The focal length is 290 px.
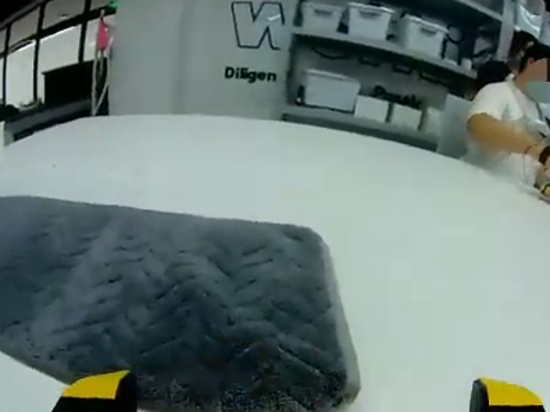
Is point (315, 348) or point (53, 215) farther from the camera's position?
point (53, 215)

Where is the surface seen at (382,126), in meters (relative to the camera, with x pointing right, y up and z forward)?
(0.775, 0.601, 2.007)

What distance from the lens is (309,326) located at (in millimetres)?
141

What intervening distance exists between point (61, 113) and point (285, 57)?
6.633 feet

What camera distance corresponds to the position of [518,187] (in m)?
0.728

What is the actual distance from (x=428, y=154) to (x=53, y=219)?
3.092ft

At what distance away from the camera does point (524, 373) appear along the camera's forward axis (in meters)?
0.123

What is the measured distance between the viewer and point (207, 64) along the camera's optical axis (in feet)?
7.795

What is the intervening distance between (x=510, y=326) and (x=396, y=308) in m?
0.110

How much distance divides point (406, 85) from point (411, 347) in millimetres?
2624

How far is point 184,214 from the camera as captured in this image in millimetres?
262

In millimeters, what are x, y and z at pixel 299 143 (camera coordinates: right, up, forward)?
(52, 139, 639)

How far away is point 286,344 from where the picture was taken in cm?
12.7

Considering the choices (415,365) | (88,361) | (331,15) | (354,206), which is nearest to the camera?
(88,361)

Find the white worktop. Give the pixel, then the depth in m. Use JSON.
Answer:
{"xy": [460, 276], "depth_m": 0.230}

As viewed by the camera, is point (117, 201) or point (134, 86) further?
point (134, 86)

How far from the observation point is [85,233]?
0.220 metres

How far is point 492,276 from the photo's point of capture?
23.4 cm
